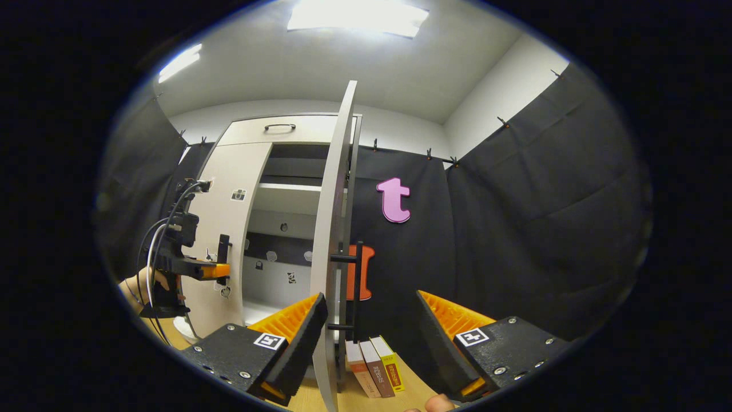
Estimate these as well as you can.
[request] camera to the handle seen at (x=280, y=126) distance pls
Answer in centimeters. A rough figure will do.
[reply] 39
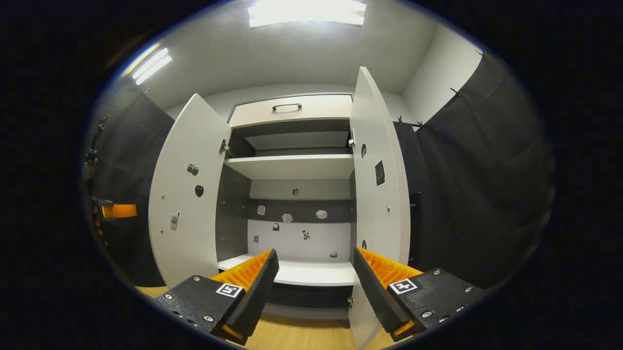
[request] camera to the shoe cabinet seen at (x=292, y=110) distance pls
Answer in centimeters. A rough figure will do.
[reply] 46
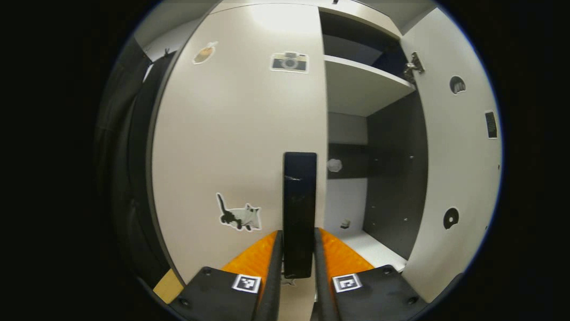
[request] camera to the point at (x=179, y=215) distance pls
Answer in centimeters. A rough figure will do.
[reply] 19
